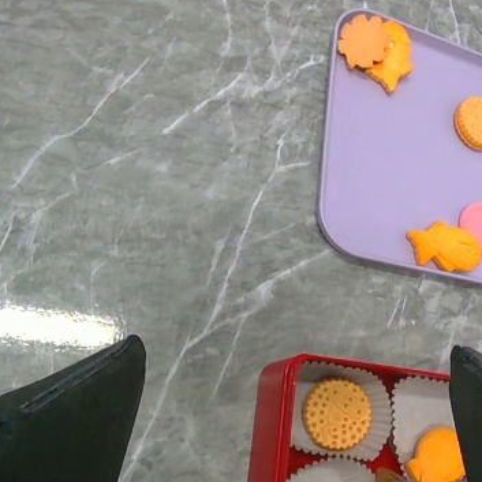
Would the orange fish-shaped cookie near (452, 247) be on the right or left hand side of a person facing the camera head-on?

left

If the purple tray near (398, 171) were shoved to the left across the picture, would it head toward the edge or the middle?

the middle

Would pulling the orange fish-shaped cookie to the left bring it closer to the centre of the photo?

yes

